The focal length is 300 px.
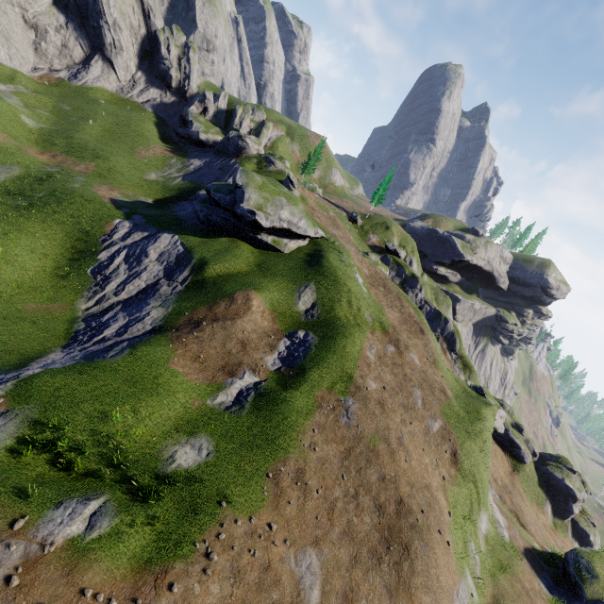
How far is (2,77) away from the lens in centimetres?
4703

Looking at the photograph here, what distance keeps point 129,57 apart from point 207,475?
7772 centimetres

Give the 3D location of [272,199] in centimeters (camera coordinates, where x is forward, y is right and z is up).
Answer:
(3512, -346, 1191)

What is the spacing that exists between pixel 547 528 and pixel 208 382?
1661 inches

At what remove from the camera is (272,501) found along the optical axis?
15.4 meters

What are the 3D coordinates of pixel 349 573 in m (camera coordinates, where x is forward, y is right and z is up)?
(14.22, 2.24, -12.77)

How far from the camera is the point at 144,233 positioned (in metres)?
34.4

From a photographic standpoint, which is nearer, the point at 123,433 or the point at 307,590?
the point at 307,590

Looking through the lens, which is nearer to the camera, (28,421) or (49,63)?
(28,421)

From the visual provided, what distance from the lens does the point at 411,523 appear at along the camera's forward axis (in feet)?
54.7

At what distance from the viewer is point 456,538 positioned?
1823cm

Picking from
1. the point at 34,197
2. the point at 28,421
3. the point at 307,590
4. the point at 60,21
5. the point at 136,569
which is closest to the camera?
the point at 136,569

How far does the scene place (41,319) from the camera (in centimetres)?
2462

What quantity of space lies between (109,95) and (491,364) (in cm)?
10400

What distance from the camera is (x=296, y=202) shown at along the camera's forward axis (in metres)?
37.7

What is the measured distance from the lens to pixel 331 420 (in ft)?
67.5

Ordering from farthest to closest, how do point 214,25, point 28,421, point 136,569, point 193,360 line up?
1. point 214,25
2. point 193,360
3. point 28,421
4. point 136,569

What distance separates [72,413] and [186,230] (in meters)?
24.2

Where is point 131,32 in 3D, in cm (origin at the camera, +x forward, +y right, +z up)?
(5900, -3328, 5264)

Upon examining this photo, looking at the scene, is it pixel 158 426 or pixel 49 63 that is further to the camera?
pixel 49 63

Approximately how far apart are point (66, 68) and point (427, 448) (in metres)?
83.6

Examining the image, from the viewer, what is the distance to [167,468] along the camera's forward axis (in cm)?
1532

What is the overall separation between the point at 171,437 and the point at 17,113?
54.9 meters
